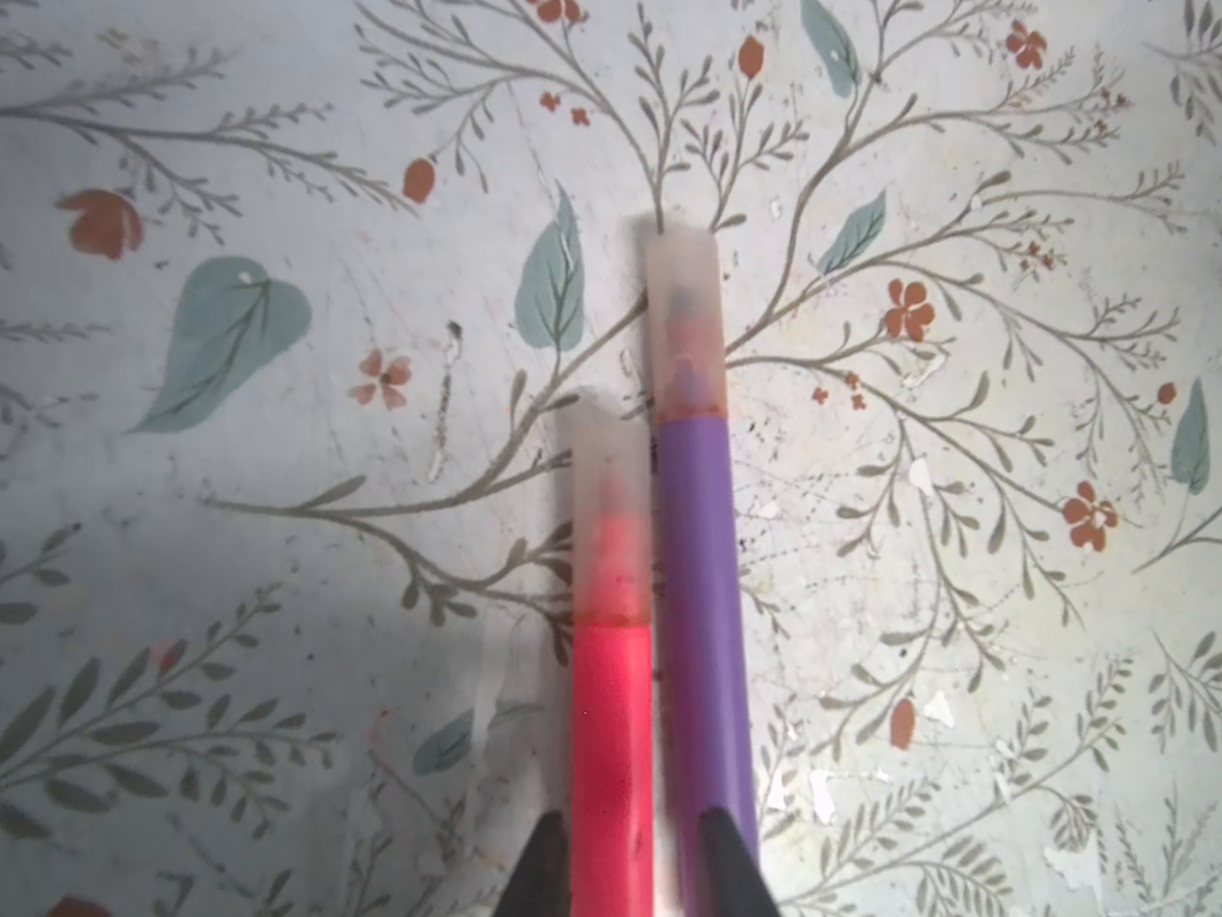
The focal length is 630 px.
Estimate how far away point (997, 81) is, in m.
0.175
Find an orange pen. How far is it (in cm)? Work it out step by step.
Pixel: (614, 589)
Opposite edges: (573, 729), (652, 729)
Size in the image = 652 − 573 = 79 px
Actual size ≈ 1.4 cm
Depth = focal length × actual size / size in the image = 630 × 1.4 / 79 = 11.2 cm
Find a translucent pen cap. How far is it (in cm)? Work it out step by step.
Pixel: (682, 253)
Opposite edges: (679, 228), (692, 418)
Size in the image = √((692 − 679)² + (418 − 228)²) = 190 px
Actual size ≈ 3.9 cm
Depth = focal length × actual size / size in the image = 630 × 3.9 / 190 = 12.9 cm
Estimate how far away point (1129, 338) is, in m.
0.183
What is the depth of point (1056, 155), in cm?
18.0
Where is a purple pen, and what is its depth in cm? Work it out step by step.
Pixel: (701, 623)
Opposite edges: (665, 580), (737, 575)
Size in the image = √((737 − 665)² + (580 − 575)²) = 72 px
Actual size ≈ 1.4 cm
Depth = focal length × actual size / size in the image = 630 × 1.4 / 72 = 12.2 cm
